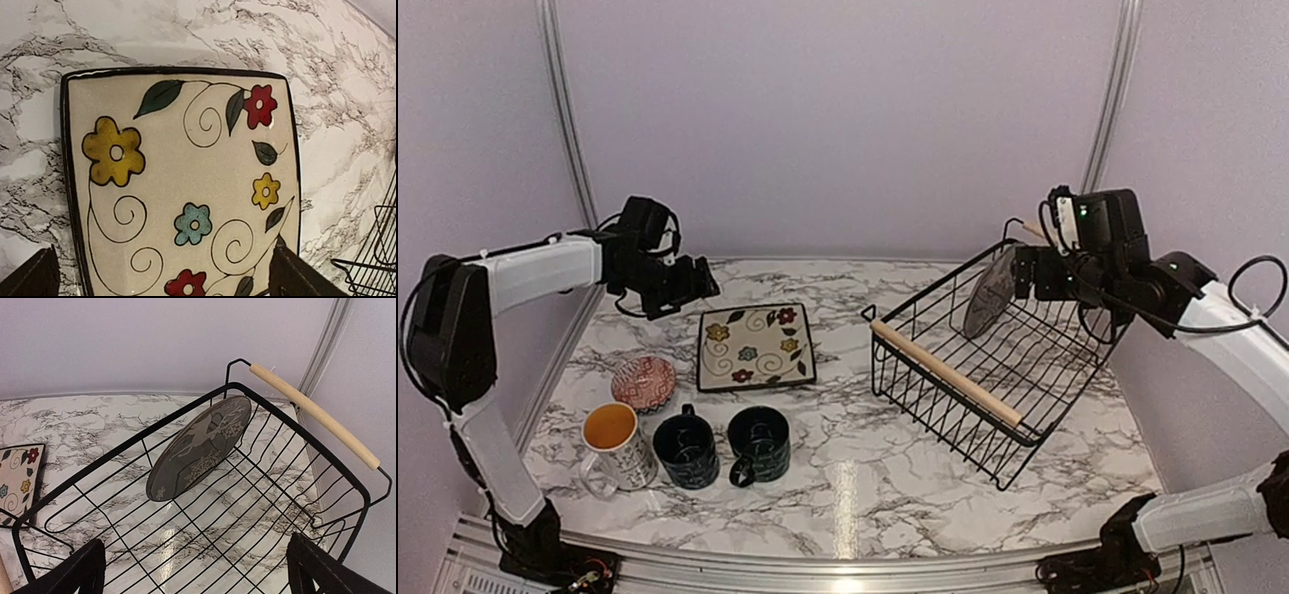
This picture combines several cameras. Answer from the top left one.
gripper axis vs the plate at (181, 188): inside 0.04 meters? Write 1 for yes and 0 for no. 0
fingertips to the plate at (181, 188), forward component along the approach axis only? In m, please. about 0.111 meters
